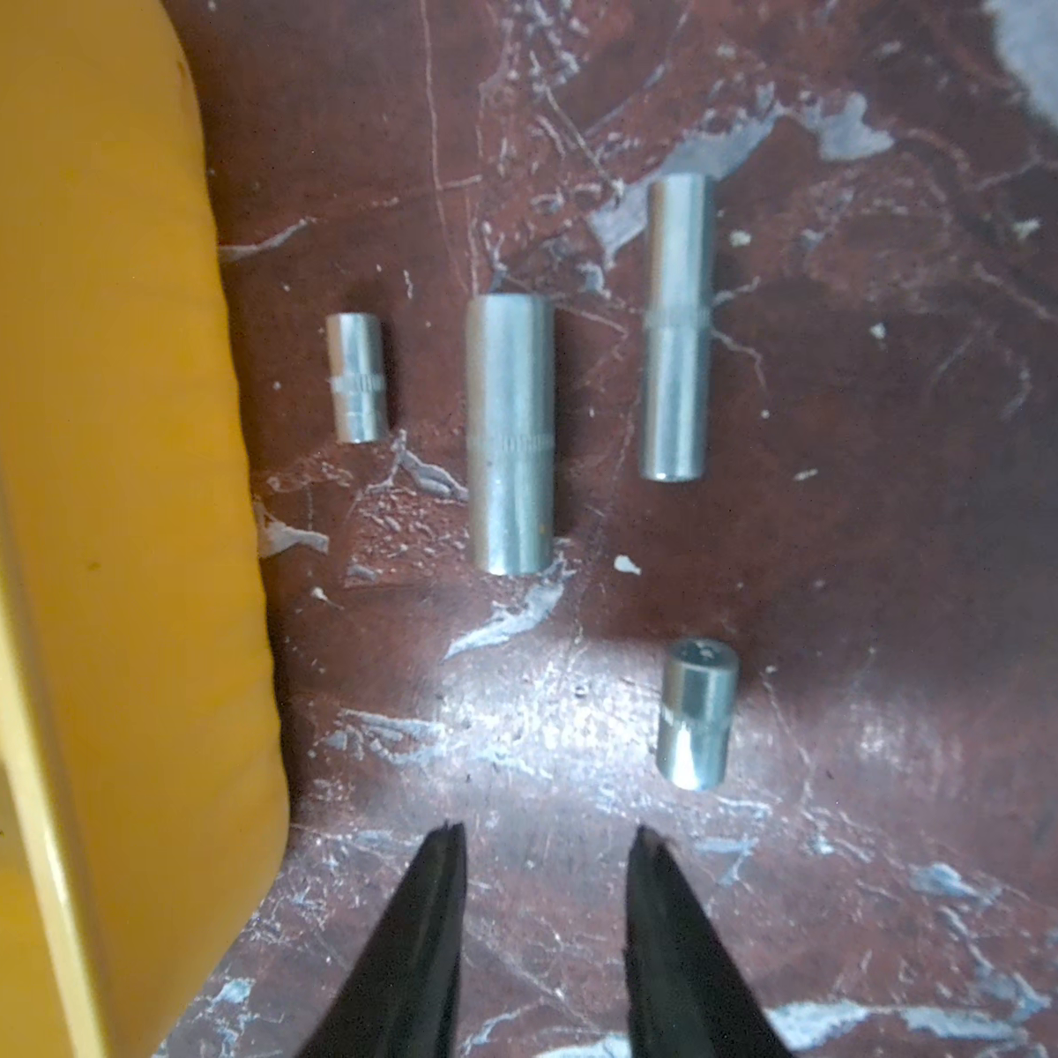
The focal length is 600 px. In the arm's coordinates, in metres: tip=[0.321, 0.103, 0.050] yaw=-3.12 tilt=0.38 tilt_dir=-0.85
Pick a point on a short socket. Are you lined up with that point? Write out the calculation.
Short socket: at (355, 332)
Spot straight below the gripper: (588, 729)
Offset right in the image ≈ -0.046 m
Offset up in the image ≈ 0.080 m
Image right, in the arm's axes = (cos(yaw), sin(yaw)) = (cos(-3.12), sin(-3.12)) = (-1.000, -0.022)
Image up, in the arm's axes = (-sin(yaw), cos(yaw)) = (0.022, -1.000)
Move = offset right × image right + offset up × image up = -0.046 × (-1.000, -0.022) + 0.080 × (0.022, -1.000) = (0.048, -0.079) m
Target = tip + move = (0.321, 0.103) + (0.048, -0.079) = (0.369, 0.024) m
Length of the move = √(0.048² + (-0.079)²) = 0.092 m
Lined up (within 0.02 m)? 0.092 ≥ 0.02, so no
